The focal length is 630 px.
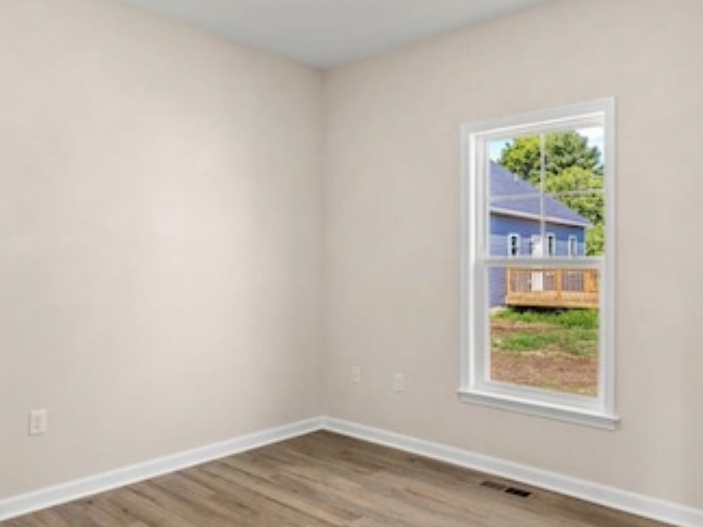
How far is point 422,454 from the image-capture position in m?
3.94

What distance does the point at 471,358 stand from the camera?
12.4 feet

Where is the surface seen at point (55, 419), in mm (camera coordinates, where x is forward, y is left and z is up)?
(3334, 1507, -805)

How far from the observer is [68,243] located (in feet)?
11.1

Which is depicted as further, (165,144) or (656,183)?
(165,144)

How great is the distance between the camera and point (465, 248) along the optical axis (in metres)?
3.79

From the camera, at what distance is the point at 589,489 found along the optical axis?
3.13 meters

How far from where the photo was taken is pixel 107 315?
354 centimetres

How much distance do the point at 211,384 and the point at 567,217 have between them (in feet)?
7.81

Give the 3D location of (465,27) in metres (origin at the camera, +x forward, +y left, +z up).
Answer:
(3.75, -0.69, 1.41)

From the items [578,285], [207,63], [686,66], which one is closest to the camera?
[686,66]

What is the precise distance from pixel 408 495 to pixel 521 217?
1.70m

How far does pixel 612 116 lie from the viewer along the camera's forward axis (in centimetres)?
308

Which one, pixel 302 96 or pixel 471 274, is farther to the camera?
pixel 302 96

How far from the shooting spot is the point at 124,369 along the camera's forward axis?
3.60 meters

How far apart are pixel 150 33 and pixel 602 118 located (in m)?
2.56

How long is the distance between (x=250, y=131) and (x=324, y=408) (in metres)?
2.04

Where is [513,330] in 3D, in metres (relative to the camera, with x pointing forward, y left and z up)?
(3.72, -0.99, -0.41)

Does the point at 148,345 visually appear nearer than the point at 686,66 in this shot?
No

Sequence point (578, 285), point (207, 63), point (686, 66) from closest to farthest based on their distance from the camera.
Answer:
point (686, 66) → point (578, 285) → point (207, 63)

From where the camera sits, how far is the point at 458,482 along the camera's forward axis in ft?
11.3

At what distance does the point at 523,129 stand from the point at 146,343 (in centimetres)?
249

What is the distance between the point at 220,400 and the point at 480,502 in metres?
1.77
